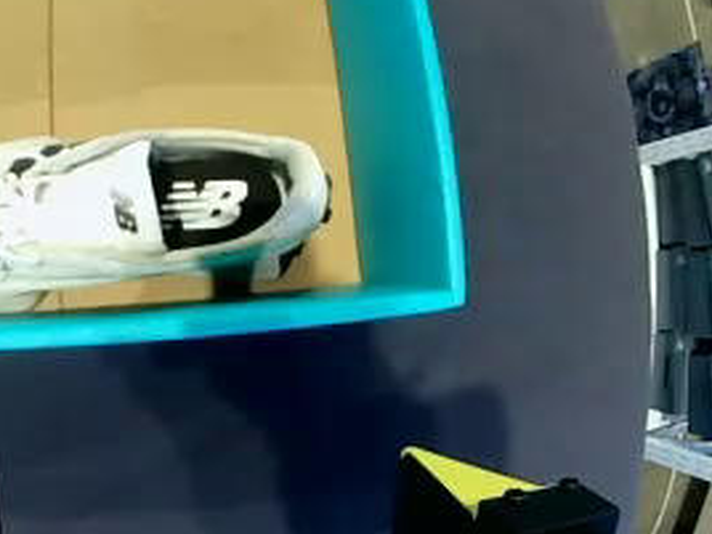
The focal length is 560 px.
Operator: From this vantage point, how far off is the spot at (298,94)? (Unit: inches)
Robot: about 15.5 inches
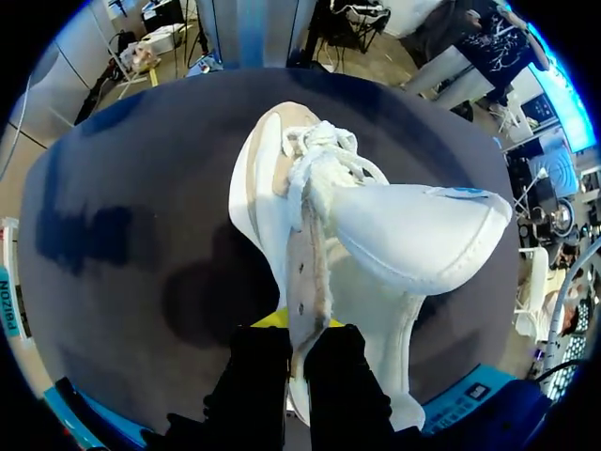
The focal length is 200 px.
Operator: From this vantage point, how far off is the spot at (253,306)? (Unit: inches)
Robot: about 8.2 inches
